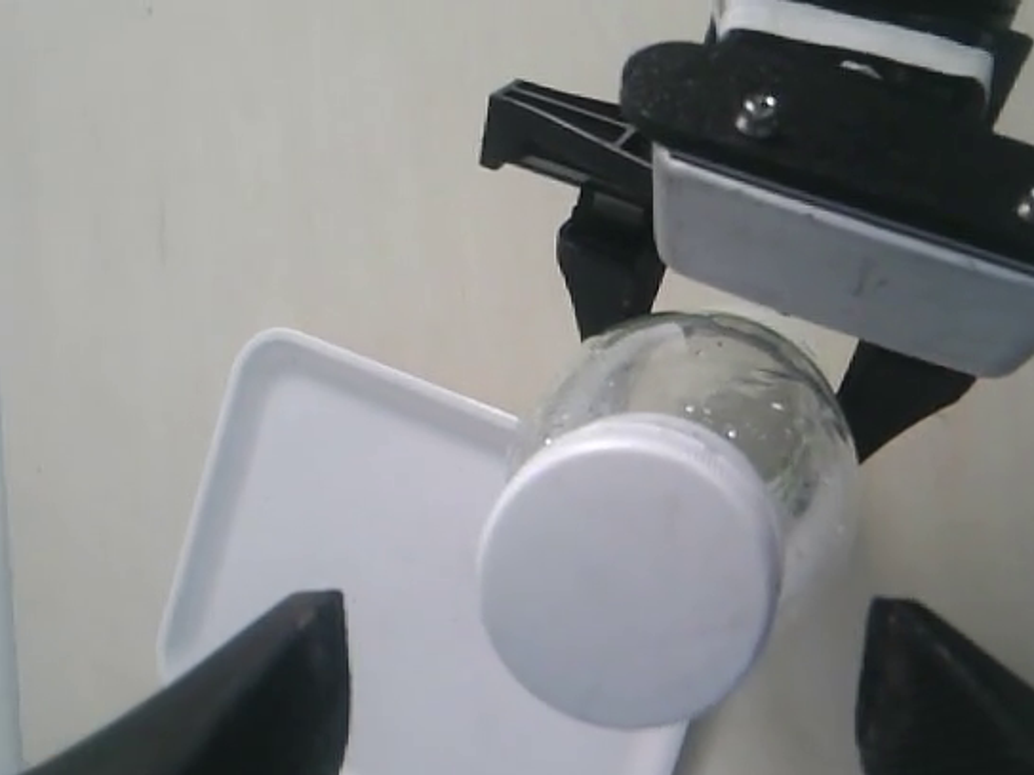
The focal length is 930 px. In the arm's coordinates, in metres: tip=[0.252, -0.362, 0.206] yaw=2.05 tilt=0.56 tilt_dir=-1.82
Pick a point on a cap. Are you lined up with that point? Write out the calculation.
Cap: pixel (631, 568)
Where the gripper would land: (622, 660)
Offset right in the image ≈ 0.002 m
Offset up in the image ≈ 0.012 m
Image right, in the arm's axes = (cos(yaw), sin(yaw)) = (cos(2.05), sin(2.05)) = (-0.461, 0.887)
Image up, in the arm's axes = (-sin(yaw), cos(yaw)) = (-0.887, -0.461)
Move = offset right × image right + offset up × image up = 0.002 × (-0.461, 0.887) + 0.012 × (-0.887, -0.461) = (-0.012, -0.004) m
New position = tip + move = (0.252, -0.362) + (-0.012, -0.004) = (0.240, -0.366) m
Length of the move = √((-0.012)² + (-0.004)²) = 0.013 m
Lined up (within 0.02 m)? 0.013 < 0.02, so yes
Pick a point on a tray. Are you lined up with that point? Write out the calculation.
Tray: pixel (324, 536)
Where the gripper would land: (622, 660)
Offset right in the image ≈ -0.244 m
Offset up in the image ≈ -0.023 m (measured parallel to the ground, though from here the point appears above the landing spot)
Image right, in the arm's axes = (cos(yaw), sin(yaw)) = (cos(2.05), sin(2.05)) = (-0.461, 0.887)
Image up, in the arm's axes = (-sin(yaw), cos(yaw)) = (-0.887, -0.461)
Move = offset right × image right + offset up × image up = -0.244 × (-0.461, 0.887) + (-0.023) × (-0.887, -0.461) = (0.133, -0.206) m
New position = tip + move = (0.252, -0.362) + (0.133, -0.206) = (0.385, -0.568) m
Length of the move = √(0.133² + (-0.206)²) = 0.245 m
Lined up (within 0.02 m)? 0.245 ≥ 0.02, so no
